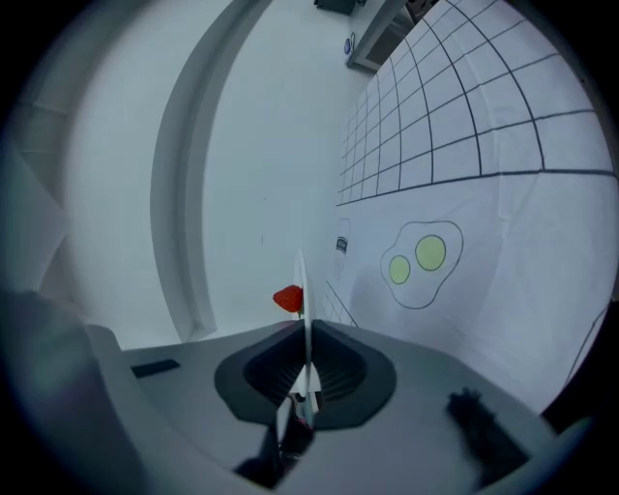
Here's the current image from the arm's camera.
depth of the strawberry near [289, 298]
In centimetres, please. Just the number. 15.5
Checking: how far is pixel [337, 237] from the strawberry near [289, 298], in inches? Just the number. 15.1
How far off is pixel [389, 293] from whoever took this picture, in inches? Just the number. 9.0
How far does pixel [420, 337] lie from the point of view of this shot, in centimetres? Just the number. 14.9
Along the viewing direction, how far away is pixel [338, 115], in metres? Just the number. 0.522
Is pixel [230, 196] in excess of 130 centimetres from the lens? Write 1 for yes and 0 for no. 0
